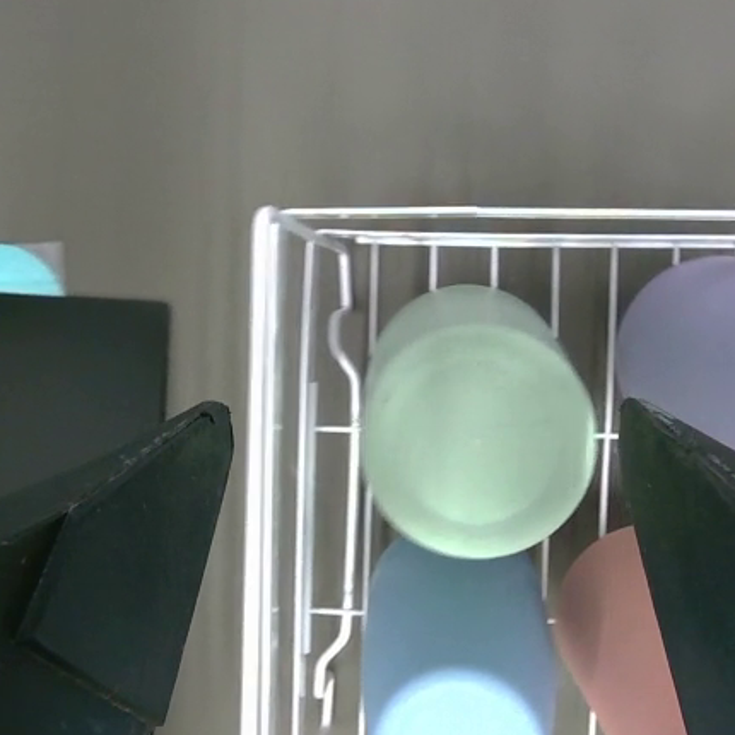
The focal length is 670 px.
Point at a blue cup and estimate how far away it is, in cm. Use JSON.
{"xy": [460, 658], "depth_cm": 19.9}
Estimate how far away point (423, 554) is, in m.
0.267
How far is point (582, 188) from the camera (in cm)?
33.4
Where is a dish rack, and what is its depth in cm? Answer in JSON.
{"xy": [334, 269], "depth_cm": 34.2}
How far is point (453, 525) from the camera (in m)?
0.168
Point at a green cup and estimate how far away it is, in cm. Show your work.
Pixel: (479, 414)
Edge pixels: (363, 422), (593, 422)
Size in pixels = 593 - 363 = 230 px
Real size ≈ 5.8 cm
Depth = focal length × real size / size in pixels = 670 × 5.8 / 230 = 16.9 cm
